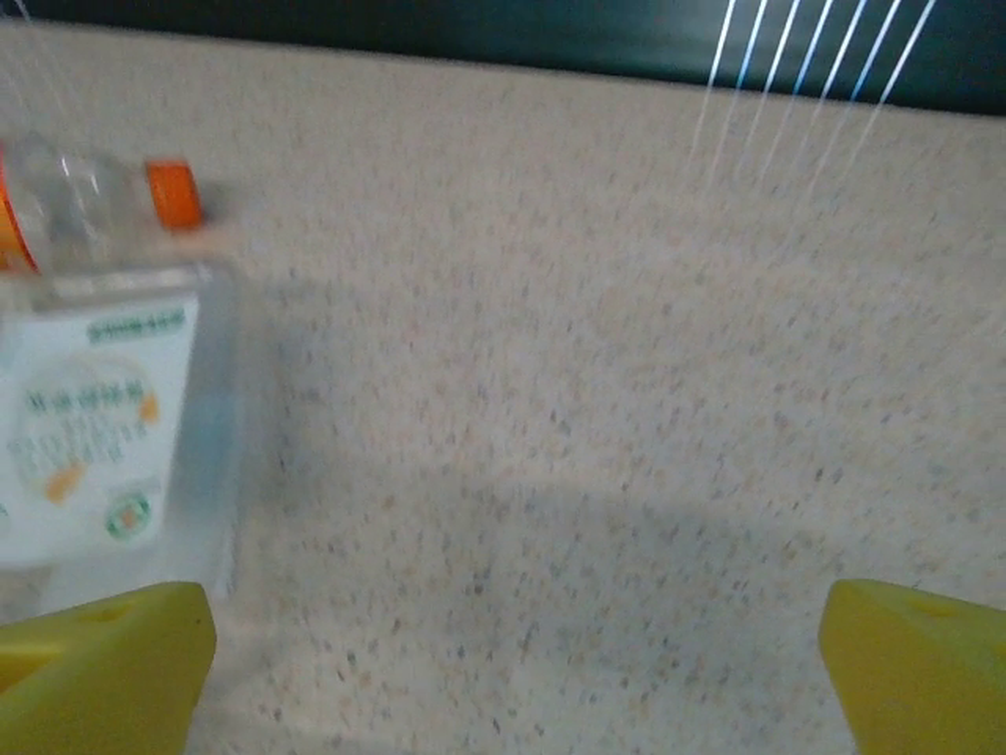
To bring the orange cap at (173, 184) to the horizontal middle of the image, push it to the right.
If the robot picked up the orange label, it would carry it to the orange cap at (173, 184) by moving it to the right in the frame.
